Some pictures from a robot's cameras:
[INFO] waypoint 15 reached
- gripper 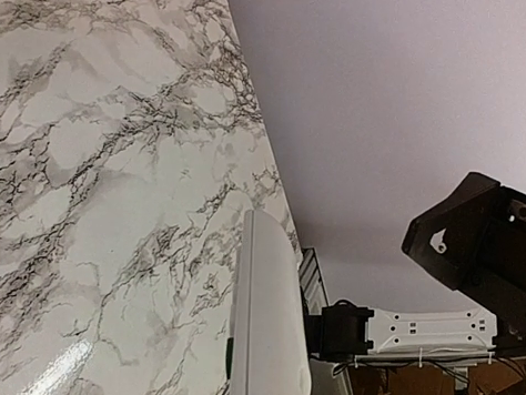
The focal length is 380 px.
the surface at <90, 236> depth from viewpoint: 12 inches.
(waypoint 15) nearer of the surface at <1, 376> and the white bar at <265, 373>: The white bar at <265, 373>.
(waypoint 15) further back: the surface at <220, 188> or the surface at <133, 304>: The surface at <220, 188>.
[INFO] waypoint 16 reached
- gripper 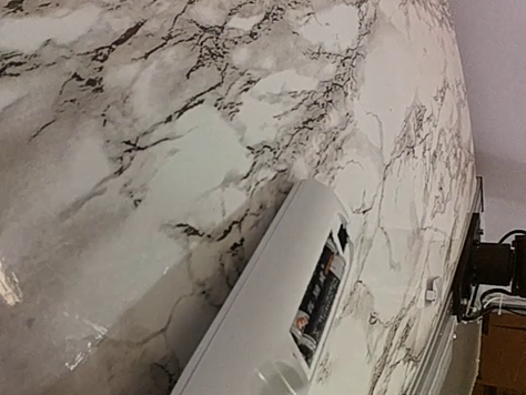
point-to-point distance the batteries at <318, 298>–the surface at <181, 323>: 2 inches.
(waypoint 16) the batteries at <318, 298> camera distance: 5 inches.
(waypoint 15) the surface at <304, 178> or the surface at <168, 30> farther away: The surface at <304, 178>.
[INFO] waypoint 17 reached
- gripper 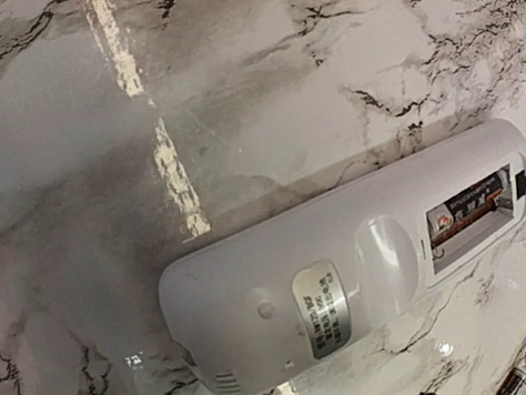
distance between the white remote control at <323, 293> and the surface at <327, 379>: 2 inches.
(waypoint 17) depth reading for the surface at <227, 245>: 4 inches.
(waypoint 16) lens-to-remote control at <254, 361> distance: 4 inches.
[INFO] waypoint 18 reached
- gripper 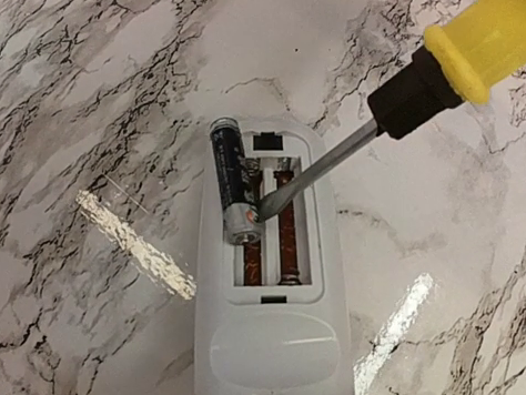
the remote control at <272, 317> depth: 4 inches.
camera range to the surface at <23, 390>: 4 inches.
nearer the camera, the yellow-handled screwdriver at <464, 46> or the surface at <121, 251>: The yellow-handled screwdriver at <464, 46>.
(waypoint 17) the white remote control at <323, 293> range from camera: 3 inches.
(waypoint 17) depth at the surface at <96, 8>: 3 inches.
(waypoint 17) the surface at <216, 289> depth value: 3 inches.
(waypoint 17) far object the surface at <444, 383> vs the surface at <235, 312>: The surface at <444, 383>.
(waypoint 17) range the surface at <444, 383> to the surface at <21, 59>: 8 inches.
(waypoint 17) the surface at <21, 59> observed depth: 3 inches.
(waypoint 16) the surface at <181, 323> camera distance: 4 inches.
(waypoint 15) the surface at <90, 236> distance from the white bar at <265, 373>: 11 inches.
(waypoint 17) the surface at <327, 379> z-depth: 5 inches.
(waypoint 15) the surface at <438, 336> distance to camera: 18 inches.
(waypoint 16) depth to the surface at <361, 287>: 8 inches.
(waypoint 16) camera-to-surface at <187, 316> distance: 4 inches.
